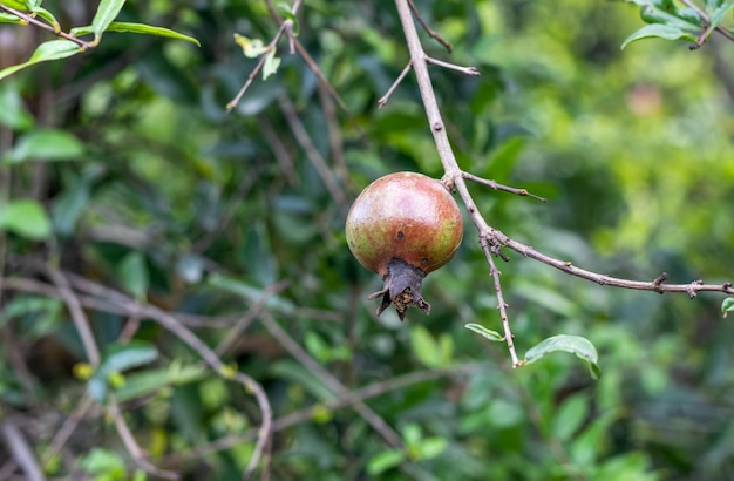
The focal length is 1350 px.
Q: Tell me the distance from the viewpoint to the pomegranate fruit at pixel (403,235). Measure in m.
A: Approximately 0.450 m.
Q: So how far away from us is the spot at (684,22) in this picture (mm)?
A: Close to 526 mm.
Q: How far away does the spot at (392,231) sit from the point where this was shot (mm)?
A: 452 mm, roughly.
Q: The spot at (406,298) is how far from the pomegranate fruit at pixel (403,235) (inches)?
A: Straight line: 1.0 in.
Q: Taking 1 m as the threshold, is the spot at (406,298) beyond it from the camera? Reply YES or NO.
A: NO
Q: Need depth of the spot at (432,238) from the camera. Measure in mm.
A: The depth is 450 mm.
